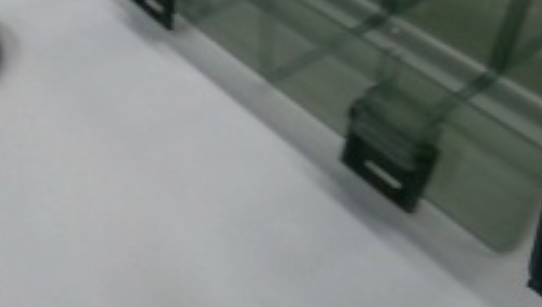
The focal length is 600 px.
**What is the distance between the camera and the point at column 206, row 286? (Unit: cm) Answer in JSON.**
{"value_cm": 16.1}

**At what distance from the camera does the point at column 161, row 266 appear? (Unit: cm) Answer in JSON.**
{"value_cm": 16.4}

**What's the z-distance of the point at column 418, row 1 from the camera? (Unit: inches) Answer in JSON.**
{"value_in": 9.0}

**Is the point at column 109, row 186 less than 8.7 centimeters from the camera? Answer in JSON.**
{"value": false}

